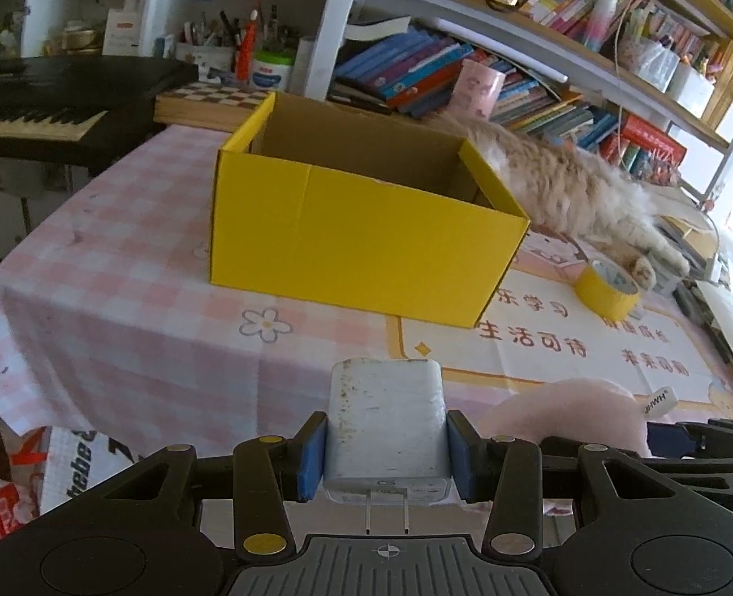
camera to the spot at (631, 384) distance pls
Round it.
38 cm
I want the one farther from the camera, the spot at (387, 46) or the spot at (461, 164).
the spot at (387, 46)
Please determine how far apart the spot at (631, 384) and the spot at (501, 27) are. Round it.
71 cm
Out of the spot at (501, 27) and the spot at (212, 307), which is closer in?
the spot at (212, 307)
